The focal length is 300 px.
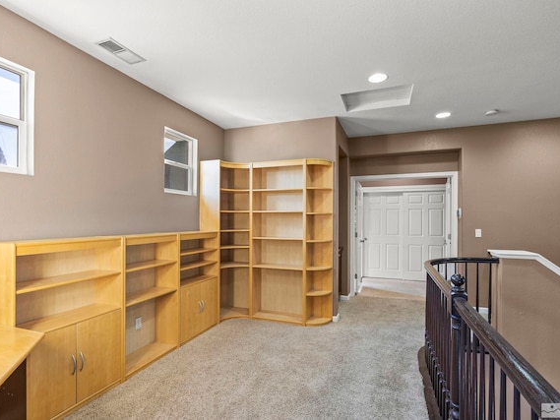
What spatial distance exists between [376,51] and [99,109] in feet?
8.18

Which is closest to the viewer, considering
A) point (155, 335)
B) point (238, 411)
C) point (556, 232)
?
point (238, 411)

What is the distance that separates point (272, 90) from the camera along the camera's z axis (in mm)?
3282

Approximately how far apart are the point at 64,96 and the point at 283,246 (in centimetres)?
290

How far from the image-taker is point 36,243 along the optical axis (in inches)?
78.4

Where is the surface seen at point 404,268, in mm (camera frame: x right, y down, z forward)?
(2842, 1316, 6696)

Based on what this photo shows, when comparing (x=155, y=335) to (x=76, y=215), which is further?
(x=155, y=335)

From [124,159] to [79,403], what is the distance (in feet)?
6.76

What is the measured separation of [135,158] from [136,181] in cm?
23

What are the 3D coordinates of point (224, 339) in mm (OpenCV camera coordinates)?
(-620, 1470, 3386)

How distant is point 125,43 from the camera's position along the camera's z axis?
8.10 ft

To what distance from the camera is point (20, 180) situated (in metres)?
2.17

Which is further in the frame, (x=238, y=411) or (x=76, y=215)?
(x=76, y=215)

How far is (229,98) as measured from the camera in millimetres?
3543

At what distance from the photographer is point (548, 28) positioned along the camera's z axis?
6.98ft

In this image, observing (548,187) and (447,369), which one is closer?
(447,369)

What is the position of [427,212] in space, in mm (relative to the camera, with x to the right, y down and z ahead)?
(3232, 63, 6437)

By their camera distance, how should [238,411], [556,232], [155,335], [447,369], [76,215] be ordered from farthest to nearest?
[556,232], [155,335], [76,215], [238,411], [447,369]

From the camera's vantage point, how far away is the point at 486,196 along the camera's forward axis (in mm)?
4338

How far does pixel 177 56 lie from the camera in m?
2.65

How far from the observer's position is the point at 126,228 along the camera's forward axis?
299 cm

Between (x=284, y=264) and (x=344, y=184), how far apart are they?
1.84m

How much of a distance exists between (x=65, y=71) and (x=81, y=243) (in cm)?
142
